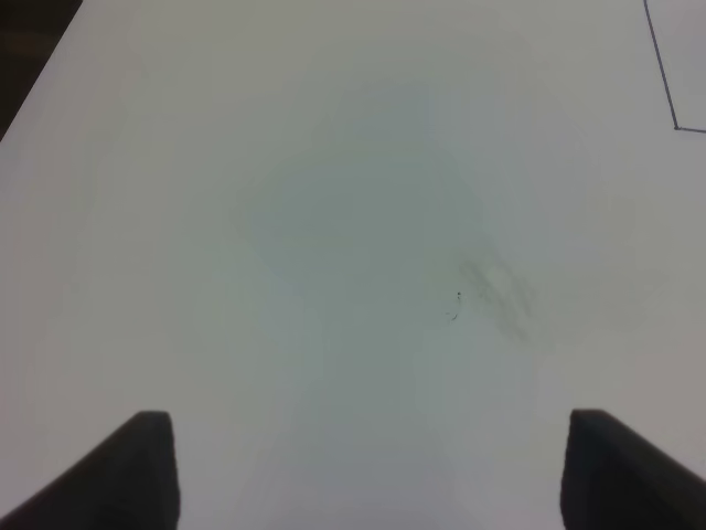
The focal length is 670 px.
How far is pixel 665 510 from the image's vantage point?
9.0cm

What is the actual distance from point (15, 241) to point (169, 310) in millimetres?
106

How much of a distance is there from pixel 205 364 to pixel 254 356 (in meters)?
0.027

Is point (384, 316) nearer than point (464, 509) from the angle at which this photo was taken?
No

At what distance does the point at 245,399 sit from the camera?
362 mm

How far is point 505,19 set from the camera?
0.544m

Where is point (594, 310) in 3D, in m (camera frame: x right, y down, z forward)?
(0.141, 0.025, 0.405)

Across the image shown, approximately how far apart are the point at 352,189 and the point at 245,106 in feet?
0.340

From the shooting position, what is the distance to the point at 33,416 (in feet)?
1.149

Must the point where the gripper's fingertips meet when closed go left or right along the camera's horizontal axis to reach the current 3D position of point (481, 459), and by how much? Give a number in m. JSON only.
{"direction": "right", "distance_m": 0.061}

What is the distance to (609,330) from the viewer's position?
1.307 feet

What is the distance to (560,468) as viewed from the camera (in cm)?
35.0

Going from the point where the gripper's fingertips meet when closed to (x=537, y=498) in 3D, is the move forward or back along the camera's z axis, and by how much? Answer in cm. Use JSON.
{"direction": "back", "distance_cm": 2.9}

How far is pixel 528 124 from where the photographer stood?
0.483 m

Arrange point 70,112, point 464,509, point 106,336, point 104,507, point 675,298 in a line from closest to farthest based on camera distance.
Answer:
point 104,507, point 464,509, point 106,336, point 675,298, point 70,112

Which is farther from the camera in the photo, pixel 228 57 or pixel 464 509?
pixel 228 57

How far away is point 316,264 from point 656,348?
20.7 cm

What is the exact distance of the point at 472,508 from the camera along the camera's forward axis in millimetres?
339

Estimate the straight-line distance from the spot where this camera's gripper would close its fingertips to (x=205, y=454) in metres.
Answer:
0.033

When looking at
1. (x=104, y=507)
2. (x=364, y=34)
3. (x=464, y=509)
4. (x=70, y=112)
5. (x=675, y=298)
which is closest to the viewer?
(x=104, y=507)

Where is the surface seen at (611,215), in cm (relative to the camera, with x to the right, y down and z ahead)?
(16.6, -3.5, 44.4)

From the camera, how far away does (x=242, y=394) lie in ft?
1.193

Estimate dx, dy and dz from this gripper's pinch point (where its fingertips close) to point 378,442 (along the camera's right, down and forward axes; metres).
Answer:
(0.007, 0.061, 0.231)

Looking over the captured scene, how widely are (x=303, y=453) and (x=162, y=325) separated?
4.33 inches

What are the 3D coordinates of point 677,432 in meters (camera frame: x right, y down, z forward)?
(0.174, 0.089, 0.368)

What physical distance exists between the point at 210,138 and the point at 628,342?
11.73 inches

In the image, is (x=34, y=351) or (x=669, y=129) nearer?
(x=34, y=351)
